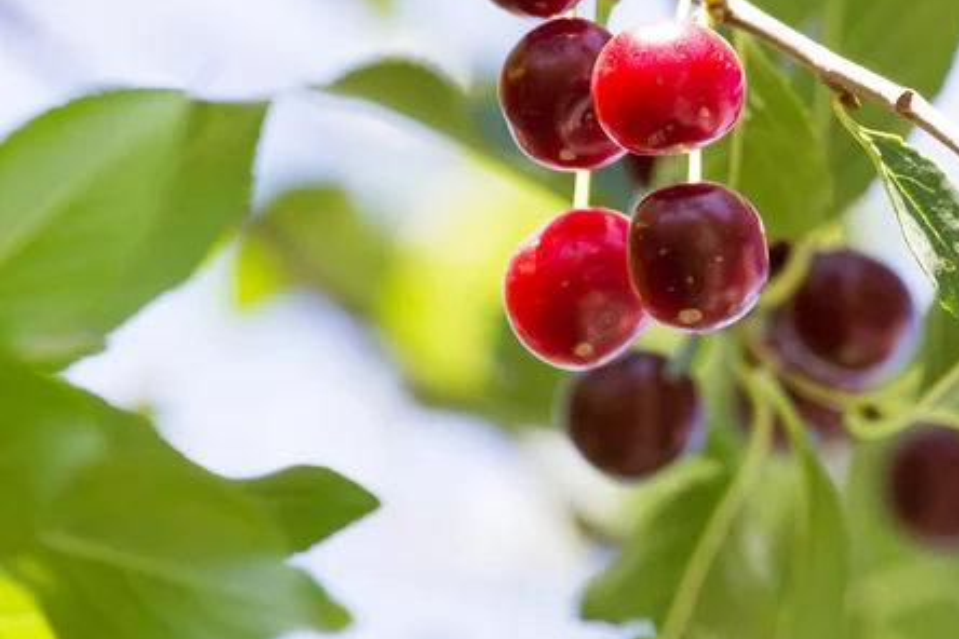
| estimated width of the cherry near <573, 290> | 0.7 in |
